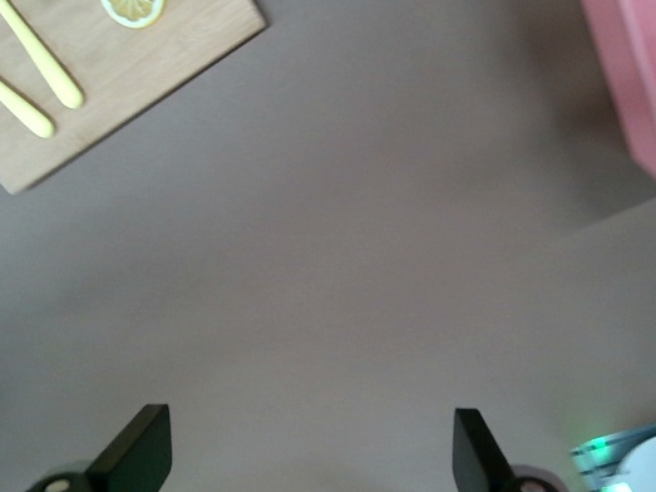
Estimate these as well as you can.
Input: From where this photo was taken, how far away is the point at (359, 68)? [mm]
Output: About 448 mm from the camera.
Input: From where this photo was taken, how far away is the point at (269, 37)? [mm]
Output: About 446 mm from the camera.
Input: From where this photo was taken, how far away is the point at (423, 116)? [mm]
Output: About 459 mm from the camera.
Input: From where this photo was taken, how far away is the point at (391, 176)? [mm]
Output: About 487 mm from the camera.
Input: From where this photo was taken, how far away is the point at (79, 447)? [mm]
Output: About 703 mm from the camera.
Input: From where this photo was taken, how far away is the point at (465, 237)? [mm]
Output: About 506 mm from the camera.
